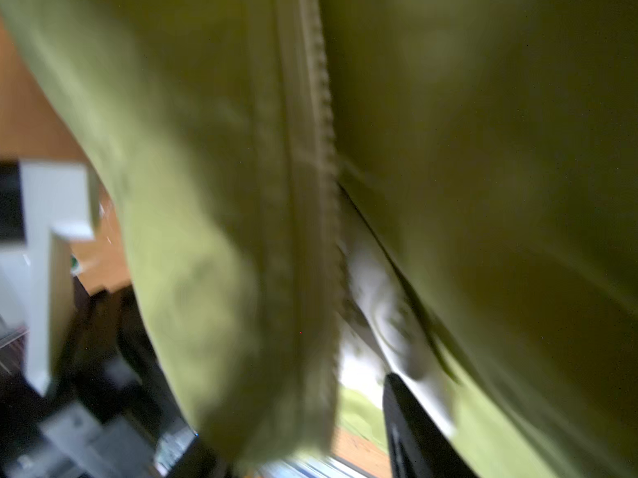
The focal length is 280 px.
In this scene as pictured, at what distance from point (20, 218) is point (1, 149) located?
0.506 m

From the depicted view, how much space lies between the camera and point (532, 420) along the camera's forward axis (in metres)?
0.102

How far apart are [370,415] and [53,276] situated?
186 mm

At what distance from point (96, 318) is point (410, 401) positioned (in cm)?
13.9

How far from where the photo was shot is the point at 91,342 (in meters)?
0.115

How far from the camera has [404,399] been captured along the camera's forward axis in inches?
2.96

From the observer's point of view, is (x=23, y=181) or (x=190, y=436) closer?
(x=23, y=181)

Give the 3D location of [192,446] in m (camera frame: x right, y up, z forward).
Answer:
(-0.031, -0.048, 0.068)

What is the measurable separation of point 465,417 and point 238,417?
9.9cm

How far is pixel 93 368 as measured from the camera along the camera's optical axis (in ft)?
0.345

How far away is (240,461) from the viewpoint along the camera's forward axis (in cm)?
7.2

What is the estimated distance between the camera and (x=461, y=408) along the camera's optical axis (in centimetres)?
11.7

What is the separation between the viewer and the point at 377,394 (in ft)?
0.412

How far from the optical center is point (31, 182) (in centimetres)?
9.7

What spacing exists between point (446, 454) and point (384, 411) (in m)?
0.019

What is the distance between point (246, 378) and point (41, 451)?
118 millimetres

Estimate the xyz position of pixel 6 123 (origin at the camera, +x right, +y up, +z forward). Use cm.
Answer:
(-40.2, 13.9, 34.1)

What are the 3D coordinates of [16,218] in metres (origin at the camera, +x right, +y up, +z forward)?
(-0.110, 0.007, 0.097)

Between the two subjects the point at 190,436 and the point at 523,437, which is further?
the point at 190,436

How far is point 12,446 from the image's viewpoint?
11.0cm
